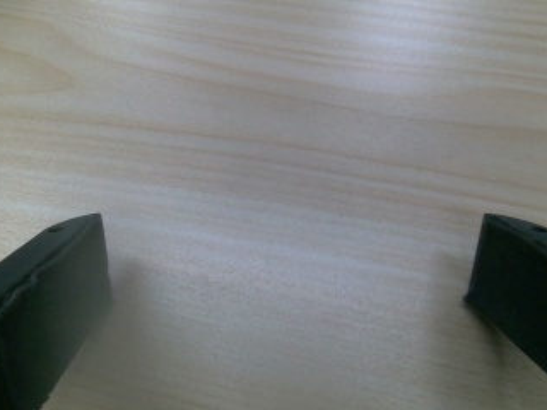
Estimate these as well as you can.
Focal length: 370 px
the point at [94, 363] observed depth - 8.8 cm
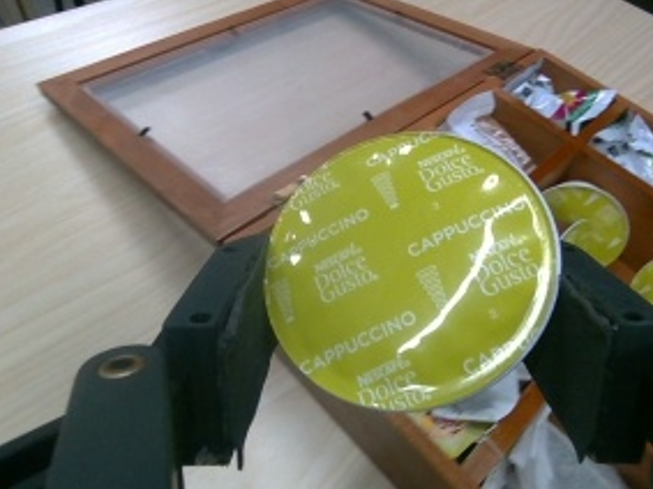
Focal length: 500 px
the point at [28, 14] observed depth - 127.3 cm
